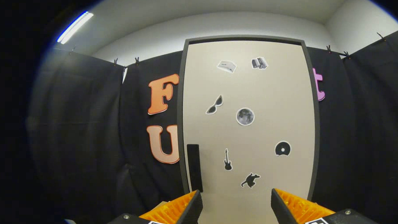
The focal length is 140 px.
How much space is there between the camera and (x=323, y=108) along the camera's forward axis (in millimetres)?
693

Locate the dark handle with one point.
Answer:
[194,167]

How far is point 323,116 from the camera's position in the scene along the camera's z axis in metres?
0.684

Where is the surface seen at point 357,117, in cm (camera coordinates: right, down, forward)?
(105.6, -1.6, 53.9)

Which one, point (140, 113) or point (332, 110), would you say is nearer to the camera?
point (332, 110)

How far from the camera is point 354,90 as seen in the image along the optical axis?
1.884ft

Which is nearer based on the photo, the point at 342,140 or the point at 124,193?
the point at 342,140

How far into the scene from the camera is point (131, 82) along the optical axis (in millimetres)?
1163

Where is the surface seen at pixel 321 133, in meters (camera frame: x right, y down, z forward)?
(0.769, 0.130, 0.669)

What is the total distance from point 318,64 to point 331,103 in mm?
367

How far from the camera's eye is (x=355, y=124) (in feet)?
1.776

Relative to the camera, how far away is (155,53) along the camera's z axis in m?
1.234

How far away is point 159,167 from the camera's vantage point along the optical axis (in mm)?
953

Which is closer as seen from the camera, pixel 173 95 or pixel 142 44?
pixel 173 95

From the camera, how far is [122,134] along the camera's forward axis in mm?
1070

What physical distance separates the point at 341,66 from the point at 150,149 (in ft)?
5.457

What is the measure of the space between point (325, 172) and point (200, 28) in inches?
68.59

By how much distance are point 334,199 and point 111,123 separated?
1.915 metres
